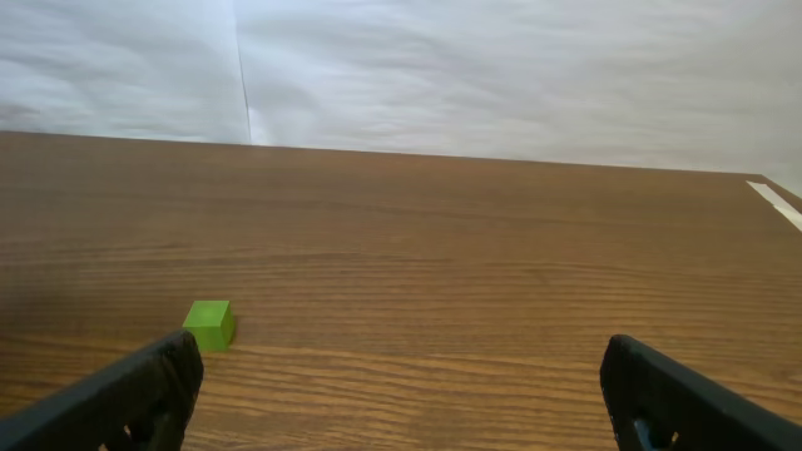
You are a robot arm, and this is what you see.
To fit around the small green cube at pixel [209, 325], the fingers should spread 3.6cm.
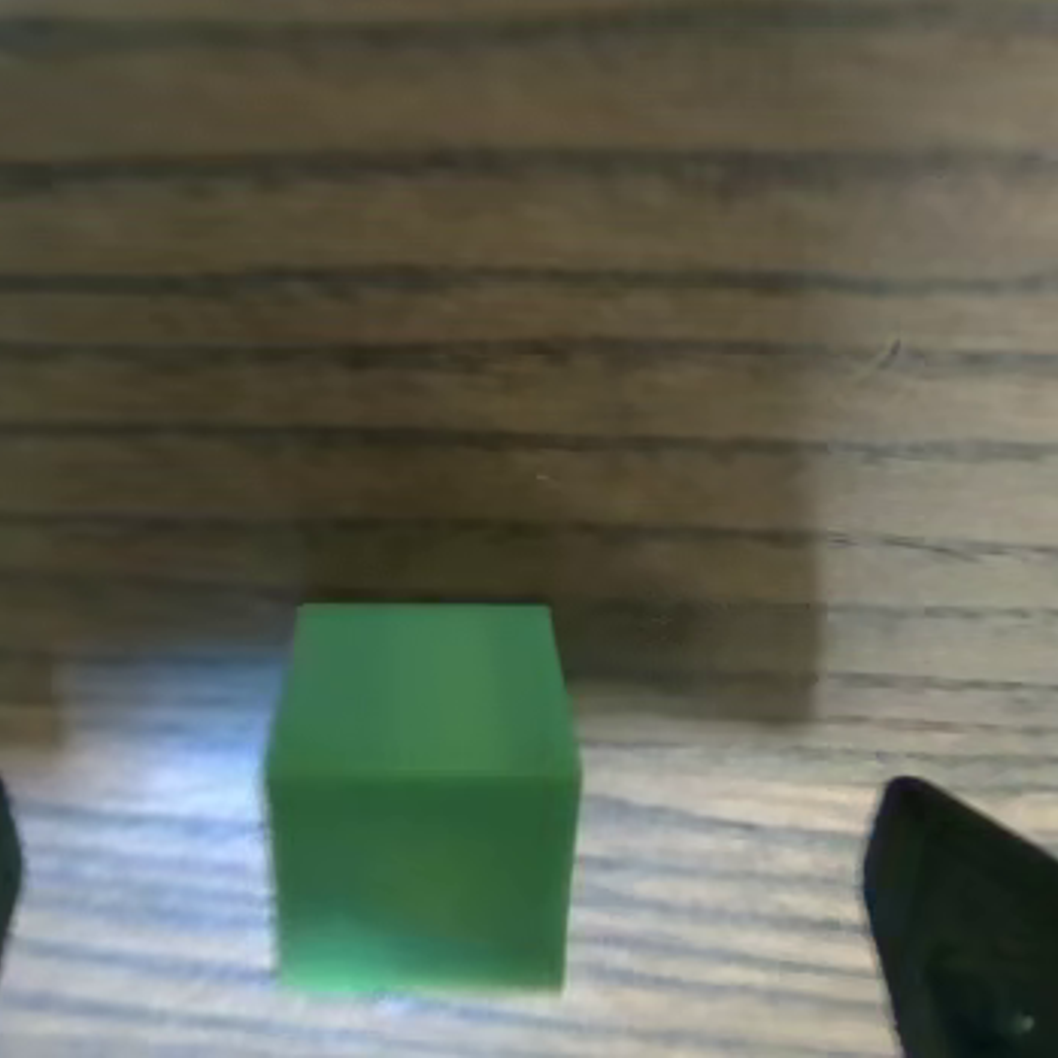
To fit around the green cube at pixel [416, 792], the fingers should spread 2.5cm.
